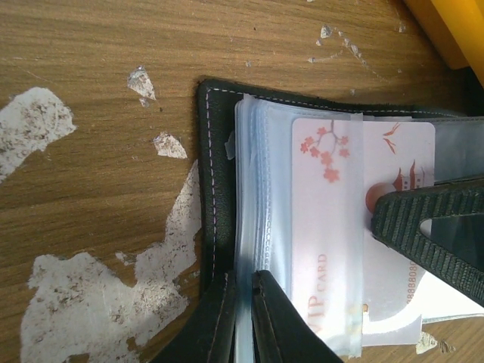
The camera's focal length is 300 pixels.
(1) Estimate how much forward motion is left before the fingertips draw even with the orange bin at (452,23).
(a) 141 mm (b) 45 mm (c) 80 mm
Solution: c
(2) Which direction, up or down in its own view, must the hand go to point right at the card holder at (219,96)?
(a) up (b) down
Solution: a
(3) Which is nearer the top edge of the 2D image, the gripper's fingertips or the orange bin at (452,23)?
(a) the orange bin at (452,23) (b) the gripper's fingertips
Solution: a
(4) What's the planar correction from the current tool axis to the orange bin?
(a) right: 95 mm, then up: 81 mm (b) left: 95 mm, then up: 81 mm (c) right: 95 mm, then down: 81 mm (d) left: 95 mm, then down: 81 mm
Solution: a
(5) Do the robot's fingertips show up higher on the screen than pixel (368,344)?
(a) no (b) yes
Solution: b
